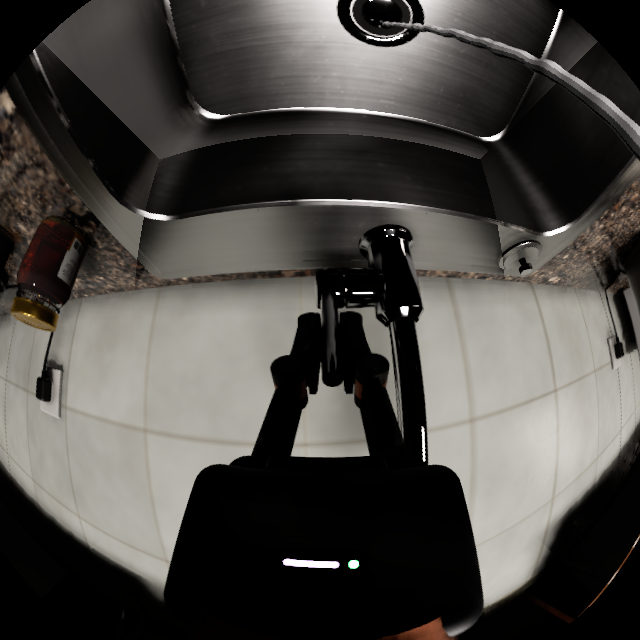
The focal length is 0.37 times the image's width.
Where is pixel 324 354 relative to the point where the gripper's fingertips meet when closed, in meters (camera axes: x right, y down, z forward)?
(-0.004, 0.004, -0.019)

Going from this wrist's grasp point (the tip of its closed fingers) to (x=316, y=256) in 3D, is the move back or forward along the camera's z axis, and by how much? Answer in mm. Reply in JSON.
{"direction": "forward", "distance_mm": 101}

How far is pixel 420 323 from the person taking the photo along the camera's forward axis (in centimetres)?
27.0

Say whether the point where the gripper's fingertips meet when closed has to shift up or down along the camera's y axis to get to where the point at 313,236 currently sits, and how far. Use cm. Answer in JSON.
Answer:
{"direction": "up", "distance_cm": 8.9}

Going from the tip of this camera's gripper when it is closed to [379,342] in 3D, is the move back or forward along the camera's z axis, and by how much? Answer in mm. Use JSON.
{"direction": "forward", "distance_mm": 125}

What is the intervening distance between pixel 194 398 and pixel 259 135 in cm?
29.8

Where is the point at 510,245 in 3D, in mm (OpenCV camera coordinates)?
(222, -87, 205)

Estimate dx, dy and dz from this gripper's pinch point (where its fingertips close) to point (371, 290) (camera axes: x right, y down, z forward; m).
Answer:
(0.034, -0.036, 0.046)

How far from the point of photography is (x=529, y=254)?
0.203 meters

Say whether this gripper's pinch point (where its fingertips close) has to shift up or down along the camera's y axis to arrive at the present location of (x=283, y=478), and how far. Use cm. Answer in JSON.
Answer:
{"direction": "down", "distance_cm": 2.5}

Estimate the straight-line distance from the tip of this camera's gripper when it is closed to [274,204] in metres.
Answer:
0.115

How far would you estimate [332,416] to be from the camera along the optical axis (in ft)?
0.764

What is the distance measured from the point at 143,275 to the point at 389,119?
368 mm

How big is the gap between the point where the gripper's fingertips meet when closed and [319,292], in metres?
0.057

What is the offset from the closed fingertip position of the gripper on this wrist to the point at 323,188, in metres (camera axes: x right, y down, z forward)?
(-0.003, -0.119, 0.035)

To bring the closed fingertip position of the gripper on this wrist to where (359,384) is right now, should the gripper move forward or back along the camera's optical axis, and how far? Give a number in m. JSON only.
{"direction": "back", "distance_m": 0.035}

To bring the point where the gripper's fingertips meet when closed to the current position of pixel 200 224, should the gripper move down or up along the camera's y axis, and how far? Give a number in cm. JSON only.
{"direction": "up", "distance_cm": 9.5}

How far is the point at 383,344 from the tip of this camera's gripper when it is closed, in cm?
14.2

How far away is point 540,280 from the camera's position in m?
0.284

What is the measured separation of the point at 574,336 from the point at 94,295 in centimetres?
87.5
